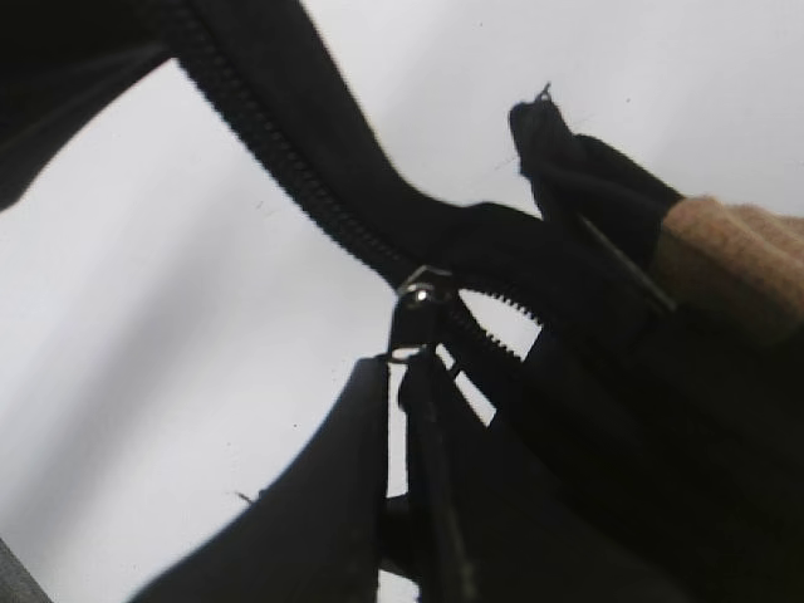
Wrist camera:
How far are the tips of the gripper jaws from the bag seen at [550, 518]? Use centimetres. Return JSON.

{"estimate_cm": 5.5}

